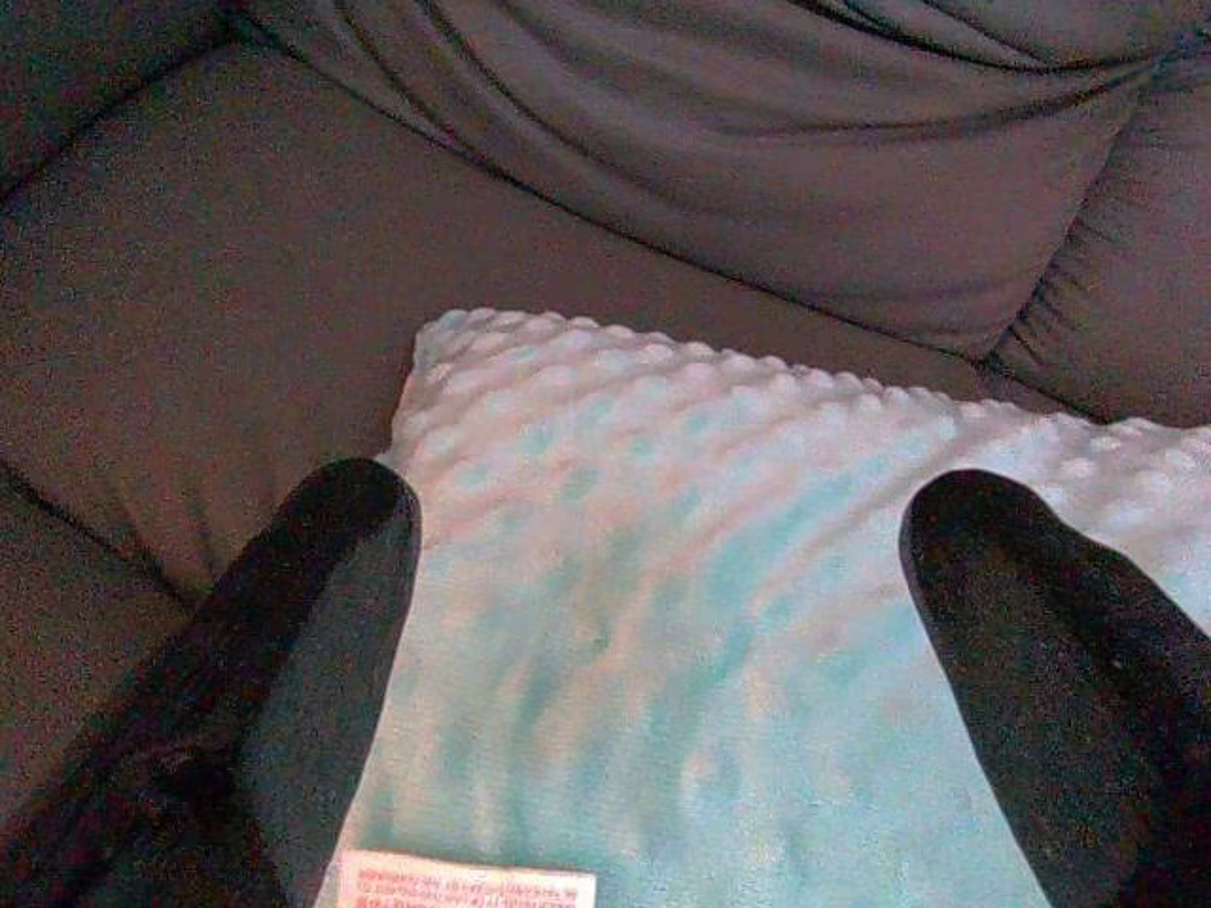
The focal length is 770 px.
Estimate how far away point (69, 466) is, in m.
0.230
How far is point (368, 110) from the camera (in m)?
0.377
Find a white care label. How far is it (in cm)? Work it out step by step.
Pixel: (375, 878)
Opposite edges: (341, 878), (595, 878)
Size in the image = 595 - 341 = 254 px
Physical size ≈ 4.7 cm
Depth = focal length × physical size / size in the image = 770 × 4.7 / 254 = 14.2 cm
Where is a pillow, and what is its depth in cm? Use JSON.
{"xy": [670, 689], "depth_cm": 17.1}
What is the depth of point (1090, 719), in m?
0.067
